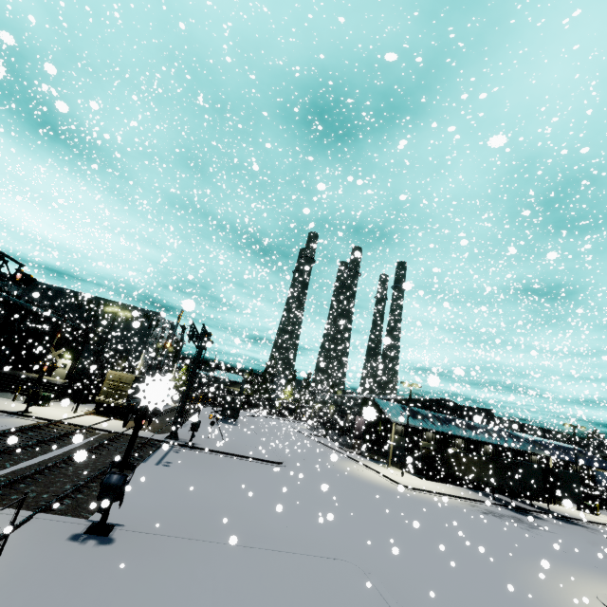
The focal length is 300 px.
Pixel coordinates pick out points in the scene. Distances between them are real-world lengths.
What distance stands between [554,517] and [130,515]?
3890 centimetres

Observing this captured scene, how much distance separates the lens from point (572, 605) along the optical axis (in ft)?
39.9

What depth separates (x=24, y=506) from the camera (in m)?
10.0

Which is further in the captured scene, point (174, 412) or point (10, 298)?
point (174, 412)

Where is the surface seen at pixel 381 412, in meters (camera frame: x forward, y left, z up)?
(43.31, -11.17, -15.50)

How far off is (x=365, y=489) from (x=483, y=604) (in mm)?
14010

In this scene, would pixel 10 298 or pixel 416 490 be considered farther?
pixel 10 298

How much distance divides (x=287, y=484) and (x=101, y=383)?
32379mm

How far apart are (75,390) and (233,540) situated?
39.4 meters

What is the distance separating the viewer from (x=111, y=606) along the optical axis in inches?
260

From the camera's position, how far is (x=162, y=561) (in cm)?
856

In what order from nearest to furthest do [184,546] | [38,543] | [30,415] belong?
[38,543]
[184,546]
[30,415]

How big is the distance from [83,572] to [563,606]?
17.1 metres

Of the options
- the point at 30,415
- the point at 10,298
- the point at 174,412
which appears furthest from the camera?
the point at 174,412

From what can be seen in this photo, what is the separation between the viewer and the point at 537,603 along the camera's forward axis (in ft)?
38.3

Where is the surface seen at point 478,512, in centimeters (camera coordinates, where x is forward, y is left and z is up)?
(2495, -1439, -1719)

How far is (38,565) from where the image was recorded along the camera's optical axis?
7.33 m

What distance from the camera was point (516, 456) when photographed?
53.4 metres

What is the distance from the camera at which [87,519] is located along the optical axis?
1039 centimetres

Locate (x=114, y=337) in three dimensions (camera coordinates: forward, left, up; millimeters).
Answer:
(56406, 35166, -6258)

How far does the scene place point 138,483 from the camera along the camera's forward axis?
14.8m

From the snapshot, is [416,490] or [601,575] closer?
[601,575]

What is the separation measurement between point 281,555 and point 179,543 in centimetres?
340
